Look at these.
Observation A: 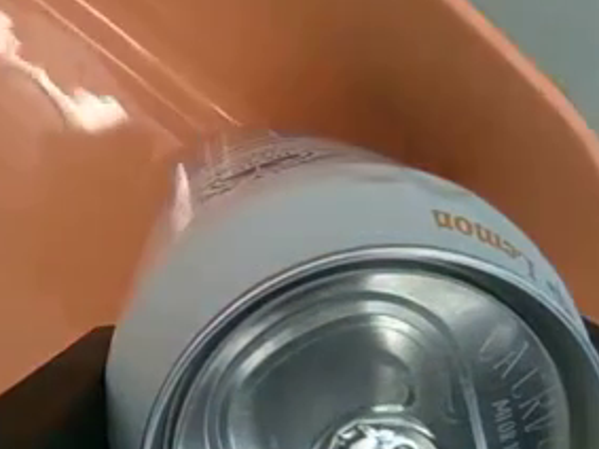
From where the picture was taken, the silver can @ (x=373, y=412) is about 3.1 inches away.
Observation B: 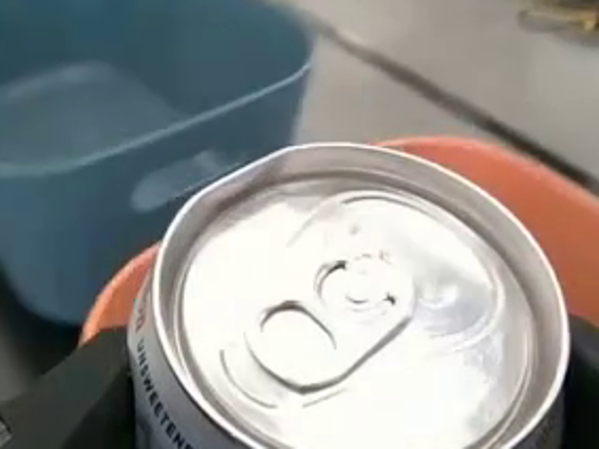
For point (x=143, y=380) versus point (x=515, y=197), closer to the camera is point (x=143, y=380).
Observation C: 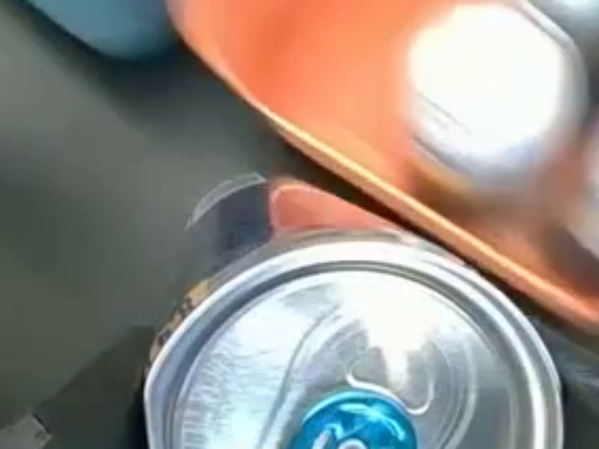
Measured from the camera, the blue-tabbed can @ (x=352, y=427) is 3.0 inches away.
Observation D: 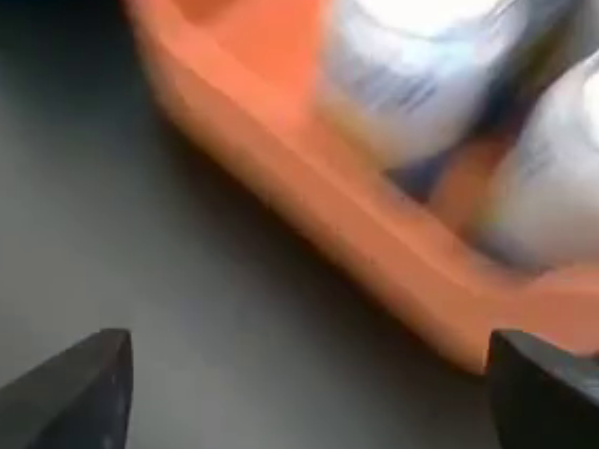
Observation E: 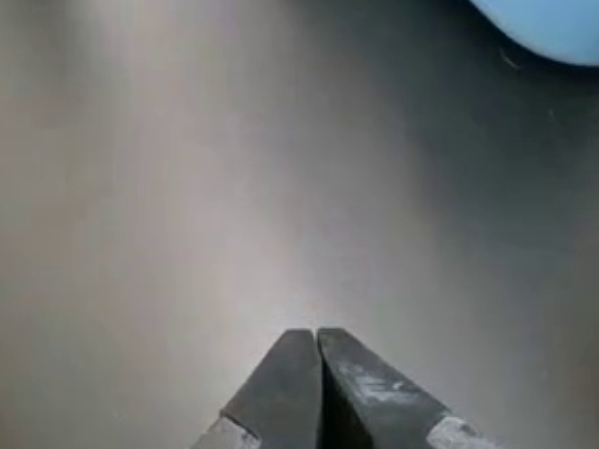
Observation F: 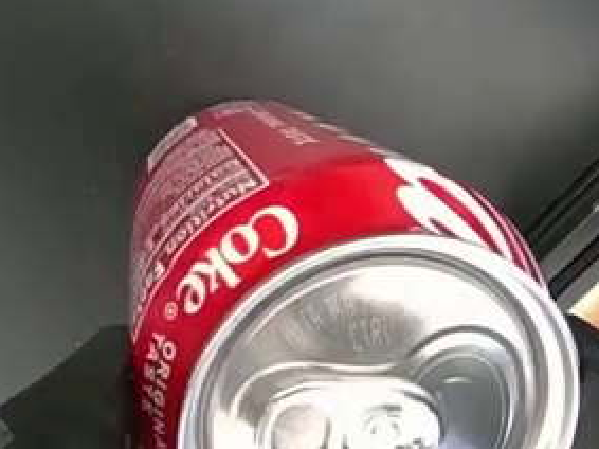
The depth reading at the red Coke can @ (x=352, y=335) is 3.2 inches.
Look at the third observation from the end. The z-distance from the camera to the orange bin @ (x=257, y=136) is 10.8 inches.
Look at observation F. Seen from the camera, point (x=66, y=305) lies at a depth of 8.0 inches.
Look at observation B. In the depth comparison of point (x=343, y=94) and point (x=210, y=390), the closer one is point (x=210, y=390).
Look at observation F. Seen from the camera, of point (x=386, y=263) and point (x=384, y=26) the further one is point (x=384, y=26).
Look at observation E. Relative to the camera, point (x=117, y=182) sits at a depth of 9.3 inches.
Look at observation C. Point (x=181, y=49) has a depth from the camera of 17.1 inches.
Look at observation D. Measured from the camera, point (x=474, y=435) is 11.1 inches away.
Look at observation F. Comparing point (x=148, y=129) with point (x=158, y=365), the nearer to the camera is point (x=158, y=365).
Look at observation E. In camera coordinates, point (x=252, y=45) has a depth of 10.7 inches.
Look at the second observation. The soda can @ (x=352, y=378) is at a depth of 3.4 inches.
